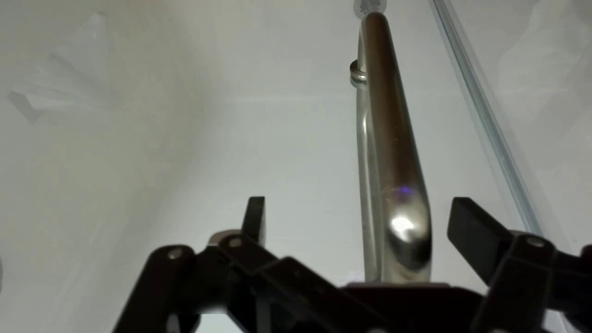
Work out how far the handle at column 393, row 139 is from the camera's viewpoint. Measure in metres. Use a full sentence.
The handle at column 393, row 139 has a depth from the camera of 0.149 m.

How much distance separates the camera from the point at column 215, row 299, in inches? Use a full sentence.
Measured from the camera, the point at column 215, row 299 is 4.5 in away.

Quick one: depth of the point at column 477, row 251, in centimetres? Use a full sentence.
Looking through the camera, the point at column 477, row 251 is about 13.6 cm away.

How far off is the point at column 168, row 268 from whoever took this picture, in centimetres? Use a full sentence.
In this image, the depth of the point at column 168, row 268 is roughly 10.0 cm.

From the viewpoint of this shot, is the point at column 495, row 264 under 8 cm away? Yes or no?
No.

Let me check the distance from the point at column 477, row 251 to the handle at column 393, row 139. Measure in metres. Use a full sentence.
distance from the point at column 477, row 251 to the handle at column 393, row 139 is roughly 0.056 m

